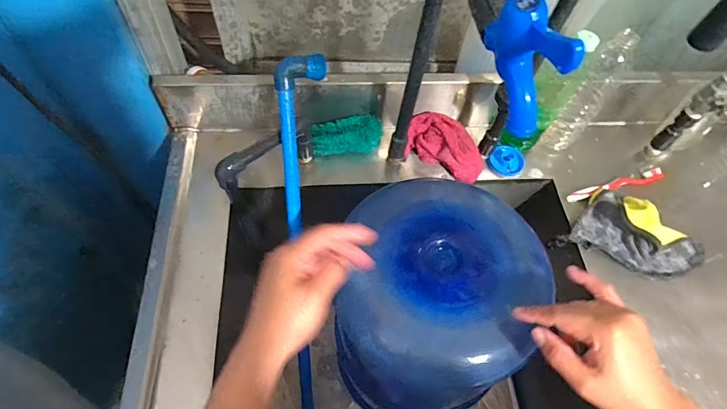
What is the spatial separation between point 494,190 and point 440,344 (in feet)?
1.199

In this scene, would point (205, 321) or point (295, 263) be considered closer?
point (295, 263)

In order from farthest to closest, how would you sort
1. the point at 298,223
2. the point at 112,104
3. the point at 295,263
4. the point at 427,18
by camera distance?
the point at 112,104
the point at 298,223
the point at 427,18
the point at 295,263

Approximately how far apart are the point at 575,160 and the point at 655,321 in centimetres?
28.3

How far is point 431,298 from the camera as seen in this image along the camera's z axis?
424 millimetres

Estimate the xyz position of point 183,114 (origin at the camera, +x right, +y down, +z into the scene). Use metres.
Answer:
(-0.287, -0.143, 0.647)

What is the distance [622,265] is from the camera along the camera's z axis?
59.3 cm

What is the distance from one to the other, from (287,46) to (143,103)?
26.0 centimetres

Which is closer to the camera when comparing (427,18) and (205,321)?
(427,18)

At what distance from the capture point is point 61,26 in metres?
0.551

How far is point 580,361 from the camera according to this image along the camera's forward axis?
0.344 metres

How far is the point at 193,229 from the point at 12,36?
13.75 inches

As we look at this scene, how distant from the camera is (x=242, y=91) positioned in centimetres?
61.4

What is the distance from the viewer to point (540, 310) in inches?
14.63

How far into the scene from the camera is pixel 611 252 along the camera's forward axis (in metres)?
0.602

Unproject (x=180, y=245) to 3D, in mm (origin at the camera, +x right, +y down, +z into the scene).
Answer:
(-255, 57, 568)

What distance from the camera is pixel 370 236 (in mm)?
359

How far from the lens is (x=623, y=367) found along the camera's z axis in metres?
0.329

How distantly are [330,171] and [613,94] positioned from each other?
53.1cm

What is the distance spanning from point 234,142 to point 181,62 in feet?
0.572

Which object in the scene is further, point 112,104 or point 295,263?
point 112,104

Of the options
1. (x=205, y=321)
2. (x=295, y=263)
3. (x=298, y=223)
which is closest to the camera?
(x=295, y=263)

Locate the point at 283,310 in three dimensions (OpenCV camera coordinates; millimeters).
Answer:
(-59, 78, 301)
